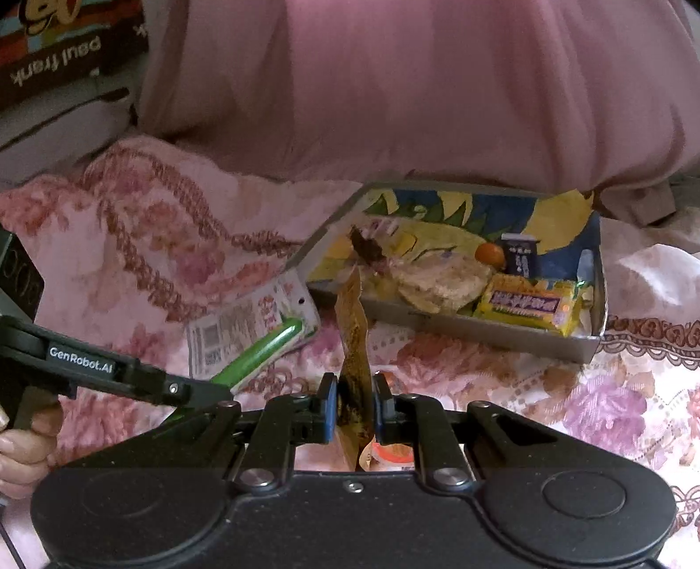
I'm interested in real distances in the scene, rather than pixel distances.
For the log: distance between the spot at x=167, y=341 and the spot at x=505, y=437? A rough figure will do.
418 millimetres.
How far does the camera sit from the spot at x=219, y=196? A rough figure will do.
615 millimetres.
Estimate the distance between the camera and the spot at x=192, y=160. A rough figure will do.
664 millimetres.
